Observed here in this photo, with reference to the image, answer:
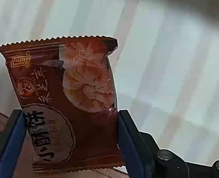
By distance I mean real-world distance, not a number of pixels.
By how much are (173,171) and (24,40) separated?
19.7 cm

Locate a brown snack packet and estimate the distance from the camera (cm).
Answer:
[68, 101], 10.8 cm

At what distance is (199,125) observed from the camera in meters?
0.202

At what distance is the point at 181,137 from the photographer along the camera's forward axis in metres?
0.205

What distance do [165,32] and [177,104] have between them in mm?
71

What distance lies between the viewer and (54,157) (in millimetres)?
118

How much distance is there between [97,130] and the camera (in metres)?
0.116

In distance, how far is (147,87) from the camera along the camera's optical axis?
0.661ft

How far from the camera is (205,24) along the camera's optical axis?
0.187m

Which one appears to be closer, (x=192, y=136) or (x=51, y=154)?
(x=51, y=154)

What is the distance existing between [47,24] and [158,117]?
15.0 centimetres

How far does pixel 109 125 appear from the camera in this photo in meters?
0.116

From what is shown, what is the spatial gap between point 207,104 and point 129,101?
0.271 ft

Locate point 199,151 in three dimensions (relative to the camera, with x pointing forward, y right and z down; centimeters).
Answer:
(20.6, 10.1, 7.0)

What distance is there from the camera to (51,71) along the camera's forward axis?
0.103m

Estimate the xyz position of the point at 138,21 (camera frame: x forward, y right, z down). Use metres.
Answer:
(0.193, 0.030, -0.064)

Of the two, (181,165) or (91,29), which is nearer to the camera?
(181,165)
